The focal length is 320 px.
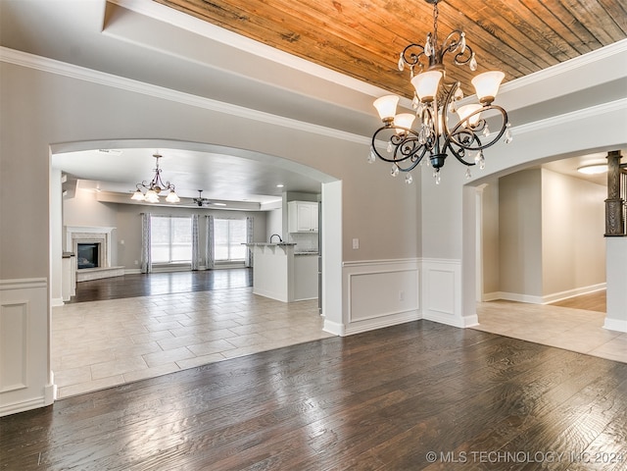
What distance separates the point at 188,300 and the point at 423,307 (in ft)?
15.1

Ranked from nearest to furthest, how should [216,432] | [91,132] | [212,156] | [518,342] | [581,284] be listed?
[216,432] → [91,132] → [518,342] → [212,156] → [581,284]

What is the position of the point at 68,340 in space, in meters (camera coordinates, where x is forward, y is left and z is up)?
(4.01, 3.08, -1.31)

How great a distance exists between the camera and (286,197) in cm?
877

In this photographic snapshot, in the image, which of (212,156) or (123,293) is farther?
(123,293)

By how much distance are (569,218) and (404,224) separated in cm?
462

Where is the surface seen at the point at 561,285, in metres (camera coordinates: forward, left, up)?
(6.61, -5.14, -1.02)

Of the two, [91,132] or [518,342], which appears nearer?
[91,132]

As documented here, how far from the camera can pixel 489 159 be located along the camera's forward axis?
421 centimetres

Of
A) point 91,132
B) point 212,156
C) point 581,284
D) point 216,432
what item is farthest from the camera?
point 581,284

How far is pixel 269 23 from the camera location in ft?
7.86

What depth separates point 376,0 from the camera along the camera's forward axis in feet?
7.13

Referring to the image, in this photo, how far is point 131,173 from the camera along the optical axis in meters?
7.07

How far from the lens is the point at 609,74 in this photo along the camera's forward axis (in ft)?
9.00

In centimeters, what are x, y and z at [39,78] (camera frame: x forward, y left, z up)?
(238, 204, 116)

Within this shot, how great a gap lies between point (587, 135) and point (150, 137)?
4.35 m

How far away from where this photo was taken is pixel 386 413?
2.29m

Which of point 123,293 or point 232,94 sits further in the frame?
point 123,293

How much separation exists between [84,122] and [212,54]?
114 centimetres

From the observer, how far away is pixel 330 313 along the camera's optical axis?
14.3 ft

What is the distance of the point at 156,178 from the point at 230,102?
4.27 m

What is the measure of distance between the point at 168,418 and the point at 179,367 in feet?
3.16

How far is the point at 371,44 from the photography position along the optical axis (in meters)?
2.67
